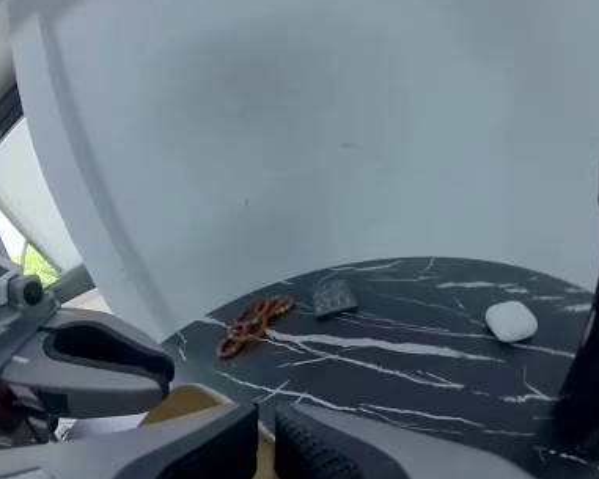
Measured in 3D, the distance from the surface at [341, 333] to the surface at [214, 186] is 0.377 meters.
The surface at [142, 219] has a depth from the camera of 0.467 meters.
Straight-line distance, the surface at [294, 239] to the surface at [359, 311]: 0.233 meters.
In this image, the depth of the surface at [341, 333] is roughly 0.300 meters.
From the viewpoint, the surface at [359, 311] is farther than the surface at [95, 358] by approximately 0.210 meters.
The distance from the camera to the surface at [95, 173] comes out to 0.420 meters.
